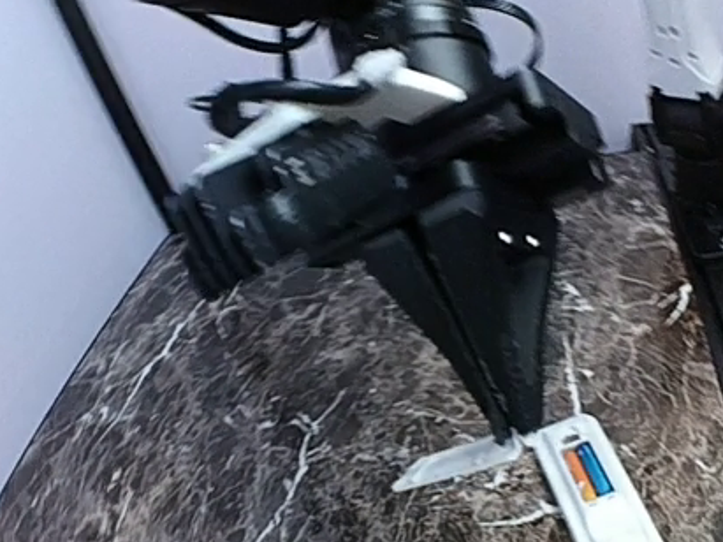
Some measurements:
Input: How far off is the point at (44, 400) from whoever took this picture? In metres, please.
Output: 0.685 metres
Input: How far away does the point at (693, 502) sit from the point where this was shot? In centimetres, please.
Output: 32.6 centimetres
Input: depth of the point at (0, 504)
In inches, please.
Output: 21.5 inches
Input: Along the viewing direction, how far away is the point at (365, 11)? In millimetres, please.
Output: 202 millimetres
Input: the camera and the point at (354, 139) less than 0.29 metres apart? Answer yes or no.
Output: Yes
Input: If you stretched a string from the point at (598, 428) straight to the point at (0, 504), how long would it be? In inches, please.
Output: 23.7 inches
